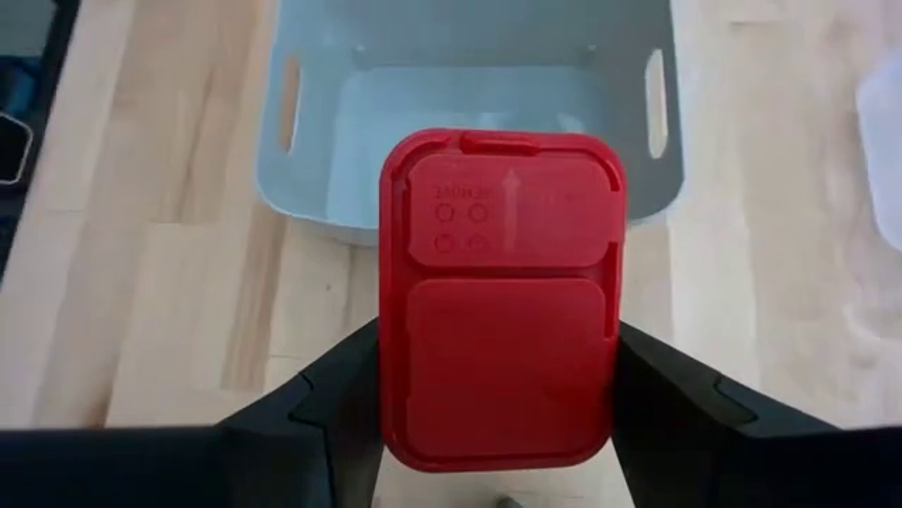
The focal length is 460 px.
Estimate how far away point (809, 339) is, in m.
0.25
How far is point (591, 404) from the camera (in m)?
0.09
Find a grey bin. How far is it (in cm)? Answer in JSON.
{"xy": [389, 68], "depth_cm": 30.4}
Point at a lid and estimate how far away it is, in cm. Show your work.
Pixel: (502, 202)
Endpoints: (503, 133), (503, 469)
Apparent span = 469 - 133 = 336 px
True span: about 6.4 cm
Distance = focal length * true span / apparent span = 460 * 6.4 / 336 = 8.8 cm
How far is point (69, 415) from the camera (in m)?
0.27
